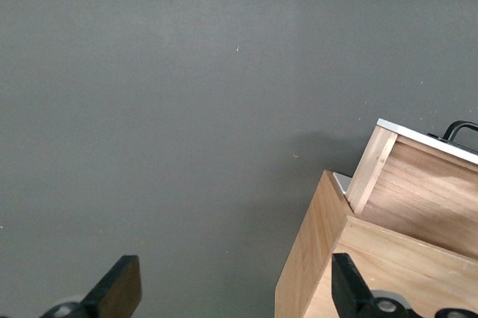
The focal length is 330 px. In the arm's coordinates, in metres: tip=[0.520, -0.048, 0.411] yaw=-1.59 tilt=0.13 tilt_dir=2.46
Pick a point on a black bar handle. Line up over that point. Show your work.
Black bar handle: at (455, 126)
Spot straight below the gripper: (271, 141)
Gap right in the picture: about 0.230 m
Gap up in the picture: about 0.042 m
Picture right, in the arm's axes = (cos(yaw), sin(yaw)) = (cos(-1.59), sin(-1.59)) = (-0.019, -1.000)
Picture up, in the arm's axes = (-sin(yaw), cos(yaw)) = (1.000, -0.019)
Move = gap right * picture right + gap up * picture up = 0.230 * (-0.019, -1.000) + 0.042 * (1.000, -0.019) = (0.038, -0.231) m
Target = tip + move = (0.520, -0.048) + (0.038, -0.231) = (0.558, -0.279) m
Length of the move = sqrt(0.038^2 + (-0.231)^2) = 0.234 m
Lined up before moving (within 0.02 m)? 0.234 >= 0.02, so no
